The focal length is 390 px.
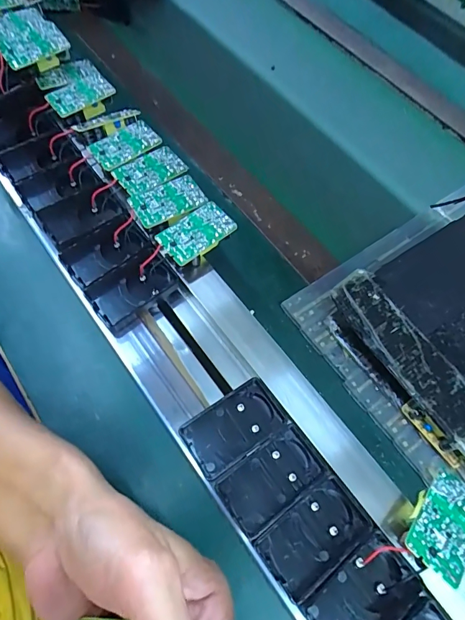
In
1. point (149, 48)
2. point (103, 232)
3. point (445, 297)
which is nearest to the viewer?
point (103, 232)

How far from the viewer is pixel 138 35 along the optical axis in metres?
0.596

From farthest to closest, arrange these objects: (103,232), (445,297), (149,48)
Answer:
(149,48) > (445,297) > (103,232)

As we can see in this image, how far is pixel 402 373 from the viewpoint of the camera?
1.124ft

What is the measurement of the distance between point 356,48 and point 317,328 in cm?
52.9

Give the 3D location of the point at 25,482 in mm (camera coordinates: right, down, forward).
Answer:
(-117, 98, 220)

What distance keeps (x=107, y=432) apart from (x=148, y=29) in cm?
60.0

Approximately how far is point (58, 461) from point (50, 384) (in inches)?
6.03

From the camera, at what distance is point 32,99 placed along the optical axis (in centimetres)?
40.0

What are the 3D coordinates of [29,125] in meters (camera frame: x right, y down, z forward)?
(-0.211, -0.192, 0.403)

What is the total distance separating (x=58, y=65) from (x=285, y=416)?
430mm

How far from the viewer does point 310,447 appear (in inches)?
11.02

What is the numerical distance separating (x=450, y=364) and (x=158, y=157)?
1.088 feet

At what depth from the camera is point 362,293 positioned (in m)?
0.376

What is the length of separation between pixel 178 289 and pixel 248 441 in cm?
13.9

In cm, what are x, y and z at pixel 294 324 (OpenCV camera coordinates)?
(6.4, 1.5, 40.4)

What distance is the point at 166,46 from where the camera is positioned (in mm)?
624

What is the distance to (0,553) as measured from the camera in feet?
1.175

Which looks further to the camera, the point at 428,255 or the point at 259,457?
the point at 428,255

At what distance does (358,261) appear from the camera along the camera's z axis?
437 millimetres

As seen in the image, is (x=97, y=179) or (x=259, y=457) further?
(x=97, y=179)

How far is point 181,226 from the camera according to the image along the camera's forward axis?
1.107 feet
